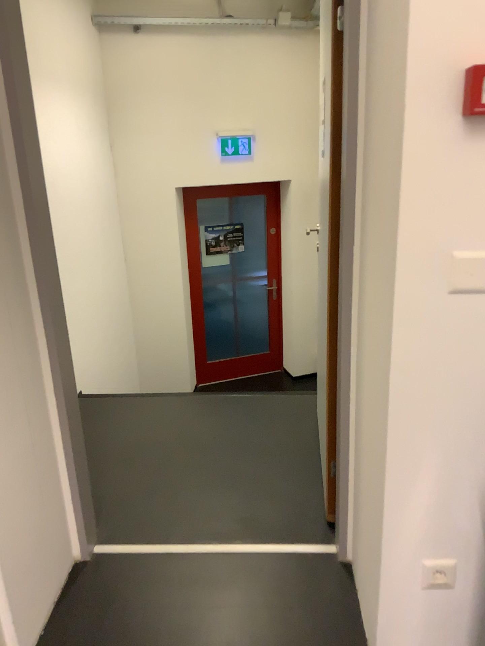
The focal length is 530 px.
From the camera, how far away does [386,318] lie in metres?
1.22

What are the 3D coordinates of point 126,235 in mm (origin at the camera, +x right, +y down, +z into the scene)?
(-1022, -722, 4742)

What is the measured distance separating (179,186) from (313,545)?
352 centimetres

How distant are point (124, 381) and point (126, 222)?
139cm

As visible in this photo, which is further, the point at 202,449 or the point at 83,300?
the point at 83,300

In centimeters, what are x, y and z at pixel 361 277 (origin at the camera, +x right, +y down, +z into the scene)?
(35, -11, 154)

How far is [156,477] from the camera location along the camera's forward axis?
7.91 ft

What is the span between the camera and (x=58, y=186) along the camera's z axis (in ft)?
10.8

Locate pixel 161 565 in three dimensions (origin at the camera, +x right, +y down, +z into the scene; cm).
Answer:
(-28, 89, 190)

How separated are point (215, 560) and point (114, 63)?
3894 mm

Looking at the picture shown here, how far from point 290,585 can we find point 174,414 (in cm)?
136

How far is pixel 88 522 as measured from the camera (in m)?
1.95

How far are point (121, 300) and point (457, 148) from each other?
12.5ft

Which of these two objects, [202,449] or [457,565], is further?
[202,449]

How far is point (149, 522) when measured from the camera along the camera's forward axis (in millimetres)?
2113

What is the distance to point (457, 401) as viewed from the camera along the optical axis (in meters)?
1.20

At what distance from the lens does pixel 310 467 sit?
8.03ft

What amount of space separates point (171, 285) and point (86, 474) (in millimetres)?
3079

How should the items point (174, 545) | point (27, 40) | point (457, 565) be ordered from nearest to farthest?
1. point (457, 565)
2. point (174, 545)
3. point (27, 40)

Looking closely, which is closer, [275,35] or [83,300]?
[83,300]

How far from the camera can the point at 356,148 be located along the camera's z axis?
4.86ft

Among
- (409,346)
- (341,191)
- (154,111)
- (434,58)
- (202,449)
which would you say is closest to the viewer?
(434,58)

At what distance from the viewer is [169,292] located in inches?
194
